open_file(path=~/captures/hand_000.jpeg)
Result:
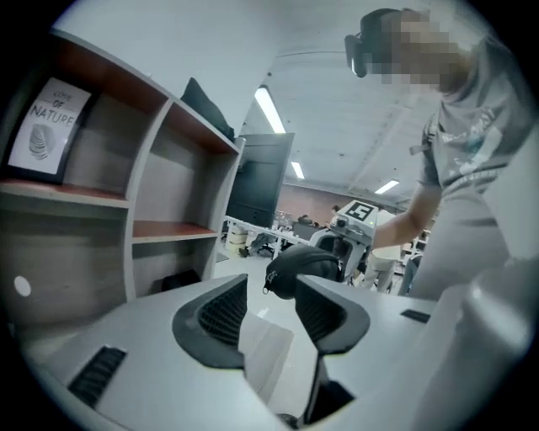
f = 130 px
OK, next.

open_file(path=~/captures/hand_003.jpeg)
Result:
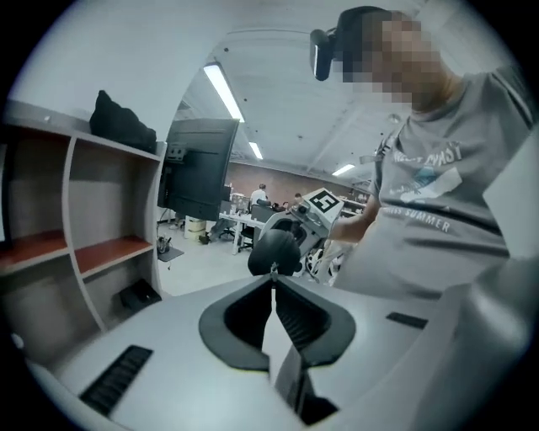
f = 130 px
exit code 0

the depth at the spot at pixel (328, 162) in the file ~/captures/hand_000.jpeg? 3.29 m
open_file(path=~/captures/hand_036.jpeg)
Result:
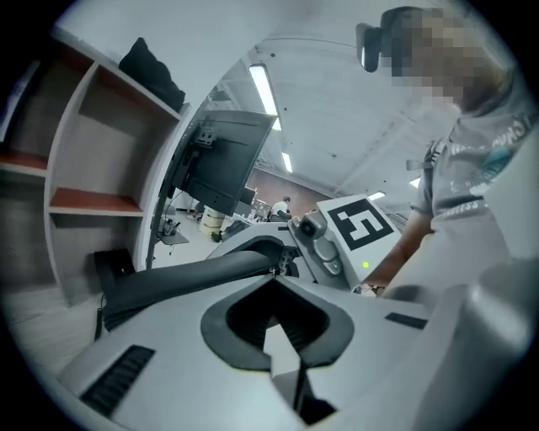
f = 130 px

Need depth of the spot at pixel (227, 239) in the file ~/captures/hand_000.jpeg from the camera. 2.86 m
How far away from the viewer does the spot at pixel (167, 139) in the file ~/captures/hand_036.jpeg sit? 0.25 m
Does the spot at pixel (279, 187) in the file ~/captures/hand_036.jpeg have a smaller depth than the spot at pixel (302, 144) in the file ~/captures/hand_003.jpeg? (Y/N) N
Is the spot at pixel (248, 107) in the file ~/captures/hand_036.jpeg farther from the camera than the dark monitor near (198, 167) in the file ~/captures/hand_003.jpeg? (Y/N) Y
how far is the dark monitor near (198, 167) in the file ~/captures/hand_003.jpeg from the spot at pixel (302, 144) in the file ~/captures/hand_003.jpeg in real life 3.18 m
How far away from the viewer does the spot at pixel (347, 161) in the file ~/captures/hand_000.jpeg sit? 2.90 m
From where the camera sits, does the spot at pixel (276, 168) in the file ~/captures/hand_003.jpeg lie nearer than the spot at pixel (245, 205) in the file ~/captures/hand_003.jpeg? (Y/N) N
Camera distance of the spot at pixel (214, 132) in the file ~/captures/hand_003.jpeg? 0.72 m
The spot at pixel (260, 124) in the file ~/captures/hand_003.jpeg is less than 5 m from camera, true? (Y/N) Y
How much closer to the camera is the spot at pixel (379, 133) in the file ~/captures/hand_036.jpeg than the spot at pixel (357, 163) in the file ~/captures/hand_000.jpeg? 1.38 m
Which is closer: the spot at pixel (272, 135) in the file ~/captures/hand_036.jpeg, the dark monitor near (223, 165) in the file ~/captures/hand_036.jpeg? the dark monitor near (223, 165) in the file ~/captures/hand_036.jpeg
